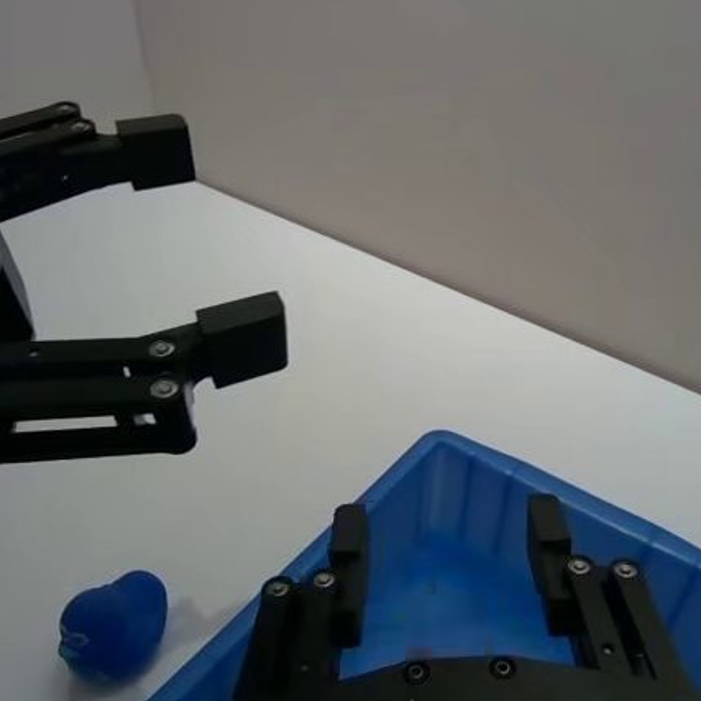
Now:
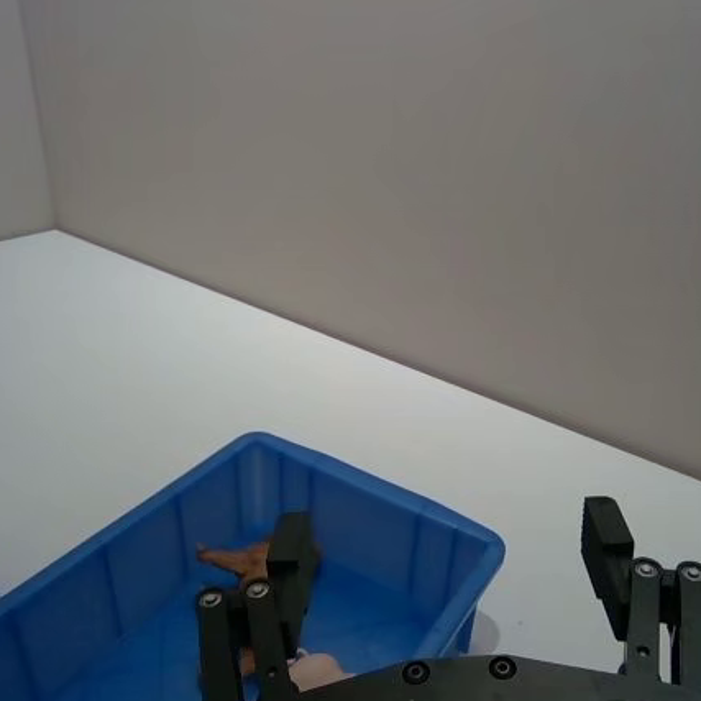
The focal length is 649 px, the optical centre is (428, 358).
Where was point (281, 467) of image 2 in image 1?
[469, 472]
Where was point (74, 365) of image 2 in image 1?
hidden
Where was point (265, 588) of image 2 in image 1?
on the gripper
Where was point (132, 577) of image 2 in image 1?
hidden
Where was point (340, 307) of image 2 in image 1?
[480, 263]
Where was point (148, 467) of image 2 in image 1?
[298, 450]
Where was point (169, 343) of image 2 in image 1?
[297, 301]
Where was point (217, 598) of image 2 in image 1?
on the gripper
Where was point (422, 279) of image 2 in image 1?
[585, 236]
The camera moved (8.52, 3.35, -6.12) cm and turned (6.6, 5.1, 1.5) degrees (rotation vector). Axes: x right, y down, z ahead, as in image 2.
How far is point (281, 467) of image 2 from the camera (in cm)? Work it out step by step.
Same point in image 1: (469, 472)
Lens distortion: small
With the camera's turn undone = (469, 472) rotated by (-6.6, -5.1, -1.5) degrees = (415, 550)
Disparity in x = 415 - 281 = 134 px
Pixels from centre = 415 - 428 = -13 px
Depth = (focal length × move right - pixels from centre × move ahead) / disparity = (649 × 8.52 - (-13) × (-6.12)) / 134 = (5529.48 - 79.56) / 134 = 5449.92 / 134 = 40.7 cm
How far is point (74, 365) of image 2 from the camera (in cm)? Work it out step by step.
Same point in image 1: hidden, so can't triangulate
Depth by eye ≈ 59.4 cm
